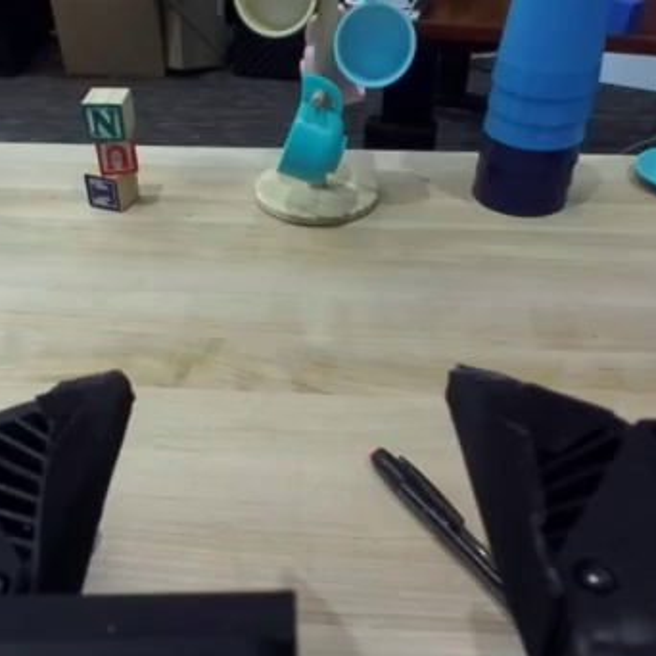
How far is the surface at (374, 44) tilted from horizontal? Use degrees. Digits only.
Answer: 86
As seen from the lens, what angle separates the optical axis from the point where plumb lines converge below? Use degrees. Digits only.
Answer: 50
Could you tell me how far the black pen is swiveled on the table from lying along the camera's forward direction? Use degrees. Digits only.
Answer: 37
